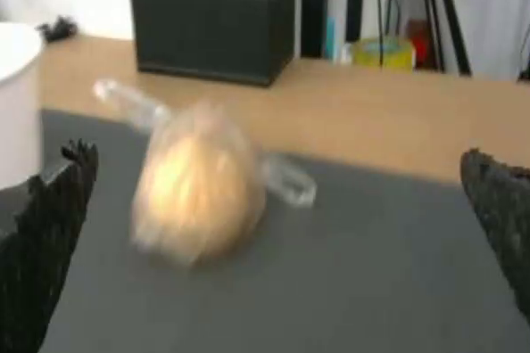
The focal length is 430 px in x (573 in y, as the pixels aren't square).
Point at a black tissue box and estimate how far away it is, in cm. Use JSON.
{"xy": [210, 28], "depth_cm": 55.6}
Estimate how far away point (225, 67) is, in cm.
56.6
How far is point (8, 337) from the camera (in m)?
0.082
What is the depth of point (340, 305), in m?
0.292
